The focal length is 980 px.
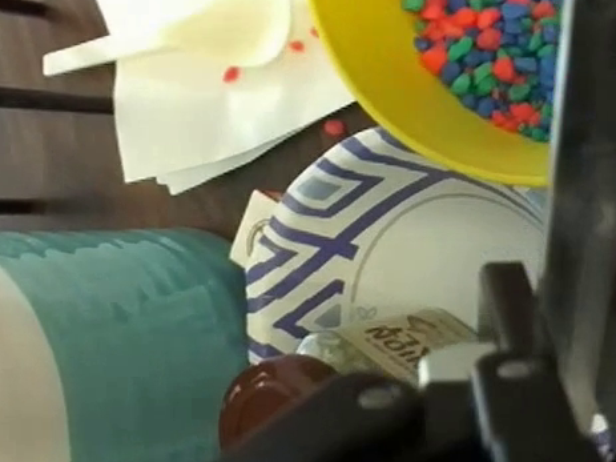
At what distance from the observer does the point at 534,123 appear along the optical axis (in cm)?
30.1

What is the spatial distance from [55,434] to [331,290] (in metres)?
0.11

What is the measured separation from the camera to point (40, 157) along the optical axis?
494 millimetres

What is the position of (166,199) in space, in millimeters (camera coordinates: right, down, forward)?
(-62, -14, 441)

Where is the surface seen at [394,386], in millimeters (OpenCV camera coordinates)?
(11, 20, 122)

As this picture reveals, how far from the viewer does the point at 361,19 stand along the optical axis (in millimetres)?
324

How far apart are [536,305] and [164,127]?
300 millimetres

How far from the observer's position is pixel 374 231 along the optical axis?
356mm

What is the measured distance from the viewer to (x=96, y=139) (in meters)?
0.47

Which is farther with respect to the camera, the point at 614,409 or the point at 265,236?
the point at 265,236

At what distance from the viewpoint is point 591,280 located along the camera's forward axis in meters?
0.14

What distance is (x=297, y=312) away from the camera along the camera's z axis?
0.36 metres

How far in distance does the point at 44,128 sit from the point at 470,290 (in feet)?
0.81

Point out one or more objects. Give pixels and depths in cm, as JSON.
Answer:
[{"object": "yellow bowl", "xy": [363, 4], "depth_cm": 32.7}, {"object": "patterned plate", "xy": [437, 256], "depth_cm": 35.2}]

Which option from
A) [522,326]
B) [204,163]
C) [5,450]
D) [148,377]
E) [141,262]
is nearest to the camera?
[522,326]

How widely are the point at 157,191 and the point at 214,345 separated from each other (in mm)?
112

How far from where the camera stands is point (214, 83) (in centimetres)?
41.4

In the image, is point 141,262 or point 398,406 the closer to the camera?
point 398,406
